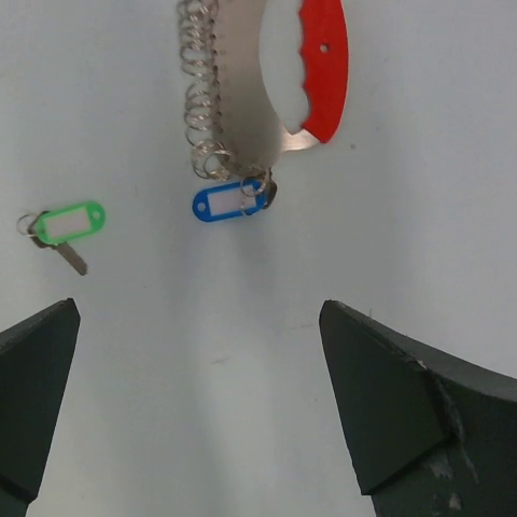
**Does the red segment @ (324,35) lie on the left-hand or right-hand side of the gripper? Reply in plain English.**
Looks like right.

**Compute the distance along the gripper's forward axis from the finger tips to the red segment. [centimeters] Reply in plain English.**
Around 20.3 cm forward.

